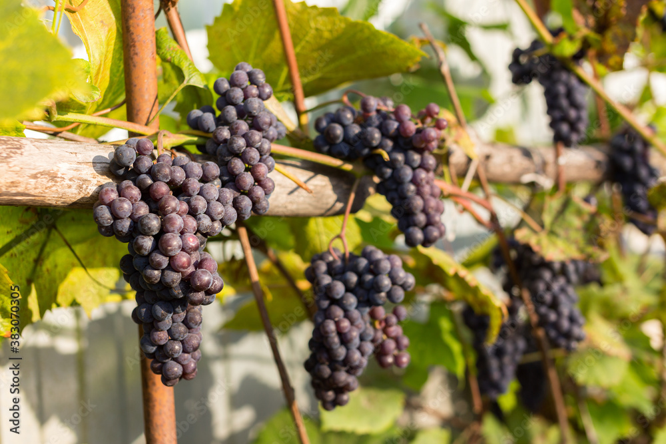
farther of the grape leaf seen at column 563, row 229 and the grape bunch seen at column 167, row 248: the grape leaf
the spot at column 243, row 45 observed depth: 47 cm
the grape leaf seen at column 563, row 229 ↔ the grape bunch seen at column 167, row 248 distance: 42 cm
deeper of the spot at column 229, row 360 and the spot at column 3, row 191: the spot at column 229, row 360
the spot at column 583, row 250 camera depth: 55 cm
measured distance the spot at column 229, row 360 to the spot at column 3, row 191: 46 cm
